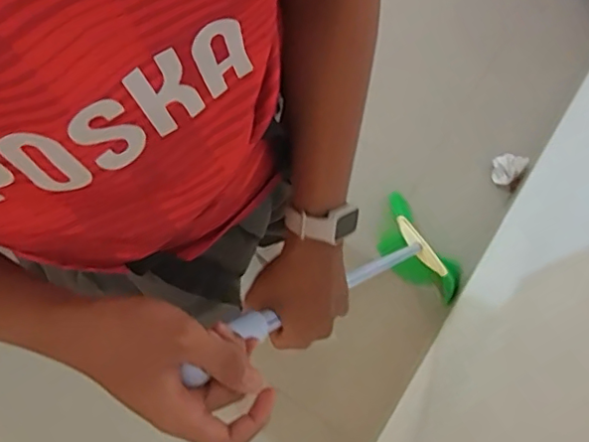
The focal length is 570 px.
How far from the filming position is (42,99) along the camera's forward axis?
0.24 meters

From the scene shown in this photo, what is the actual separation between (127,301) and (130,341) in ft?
0.08

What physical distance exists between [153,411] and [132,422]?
1.28 m

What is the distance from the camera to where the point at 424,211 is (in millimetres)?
1330

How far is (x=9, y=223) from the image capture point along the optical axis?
0.34 meters

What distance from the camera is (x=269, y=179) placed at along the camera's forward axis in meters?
0.47

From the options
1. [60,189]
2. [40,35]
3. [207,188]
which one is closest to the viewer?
[40,35]

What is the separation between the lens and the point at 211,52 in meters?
0.29

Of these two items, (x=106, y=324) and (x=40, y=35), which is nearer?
(x=40, y=35)

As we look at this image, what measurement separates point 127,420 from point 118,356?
129.0cm

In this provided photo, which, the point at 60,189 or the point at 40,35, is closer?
the point at 40,35

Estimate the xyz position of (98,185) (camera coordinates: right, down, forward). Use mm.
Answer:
(-105, -21, 309)

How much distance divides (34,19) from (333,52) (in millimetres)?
242

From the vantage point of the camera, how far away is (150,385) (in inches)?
14.49

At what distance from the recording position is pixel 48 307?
0.37m

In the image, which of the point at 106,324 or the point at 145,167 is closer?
the point at 145,167

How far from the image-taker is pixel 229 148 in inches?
13.66

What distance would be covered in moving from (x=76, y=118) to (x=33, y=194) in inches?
2.70

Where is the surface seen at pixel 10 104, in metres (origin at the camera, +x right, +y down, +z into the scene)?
(-0.118, -0.049, 0.238)

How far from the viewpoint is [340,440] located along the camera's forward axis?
1.29m

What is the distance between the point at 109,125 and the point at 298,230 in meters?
0.21

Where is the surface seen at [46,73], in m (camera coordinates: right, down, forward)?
(-0.102, -0.062, 0.232)

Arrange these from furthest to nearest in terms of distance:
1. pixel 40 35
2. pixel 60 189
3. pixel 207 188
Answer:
pixel 207 188
pixel 60 189
pixel 40 35
